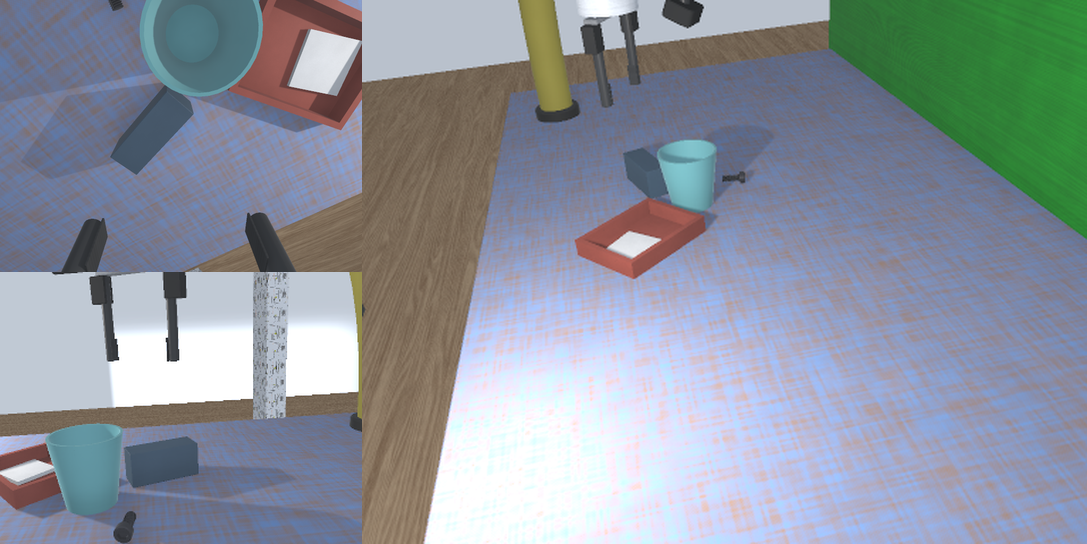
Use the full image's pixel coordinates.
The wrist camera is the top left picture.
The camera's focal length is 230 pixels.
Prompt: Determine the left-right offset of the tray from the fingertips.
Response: Right 12.2 centimeters

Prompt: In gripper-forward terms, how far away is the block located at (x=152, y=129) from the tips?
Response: Approx. 11.3 centimeters

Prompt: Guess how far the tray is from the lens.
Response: Approx. 24.7 centimeters

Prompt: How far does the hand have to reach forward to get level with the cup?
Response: Approx. 15.4 centimeters

